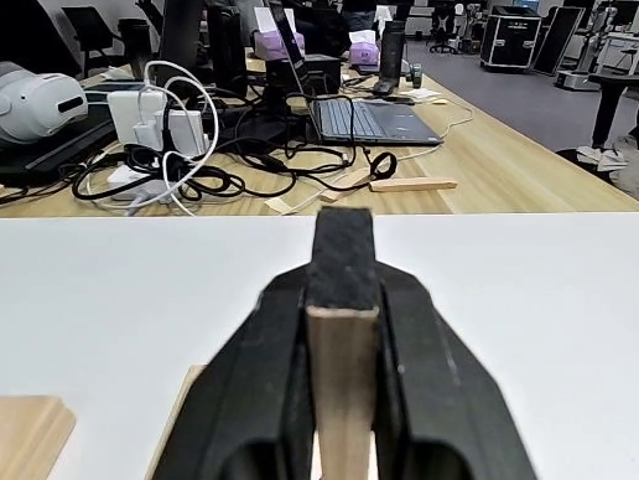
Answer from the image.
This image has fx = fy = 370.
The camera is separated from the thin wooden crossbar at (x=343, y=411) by 3.1 inches.
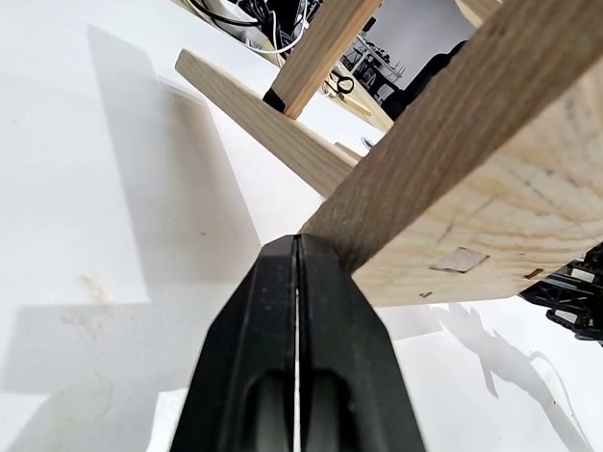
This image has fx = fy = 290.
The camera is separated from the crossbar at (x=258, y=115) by 6.7 inches.
